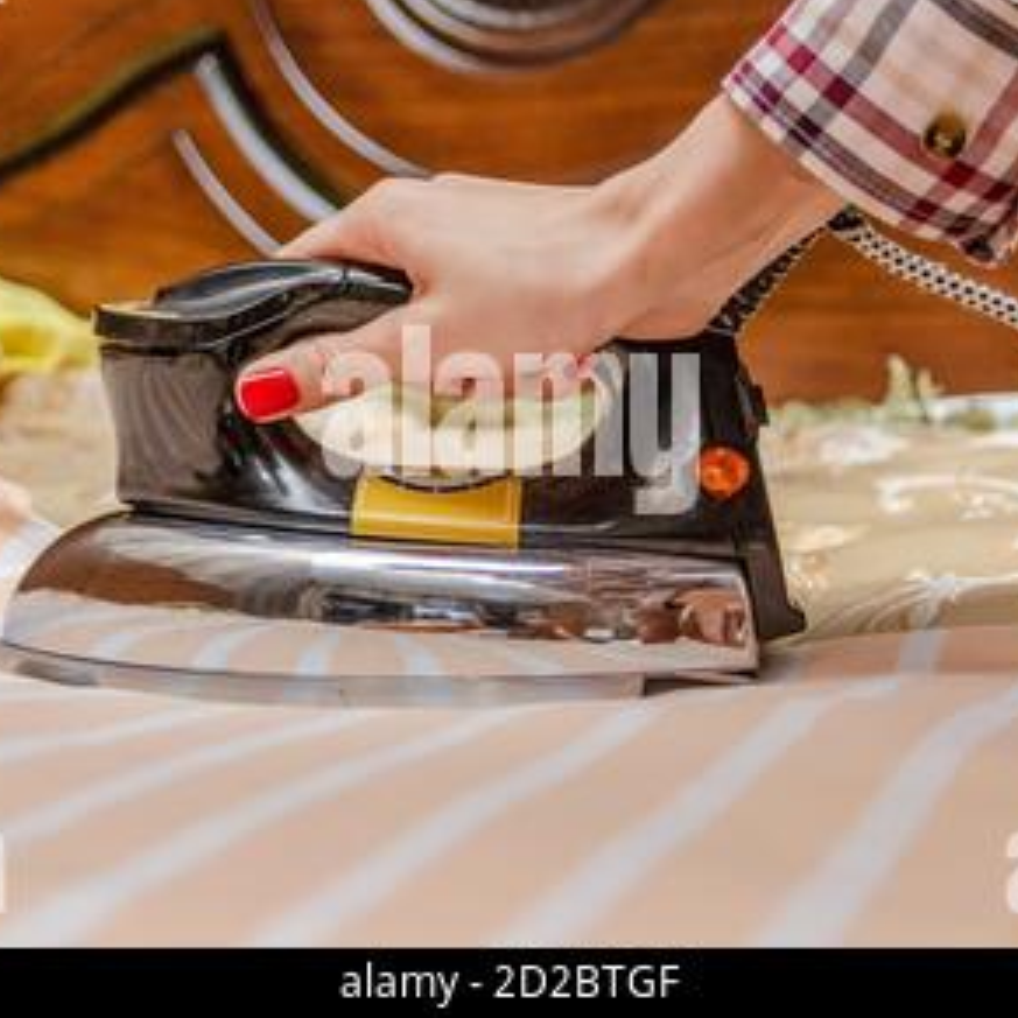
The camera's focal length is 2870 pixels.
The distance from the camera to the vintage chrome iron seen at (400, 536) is 88 cm.
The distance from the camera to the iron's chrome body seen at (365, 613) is 85 cm.
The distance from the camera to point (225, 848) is 67 cm.
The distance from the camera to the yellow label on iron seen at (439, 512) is 88 cm.
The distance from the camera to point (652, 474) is 88 cm.
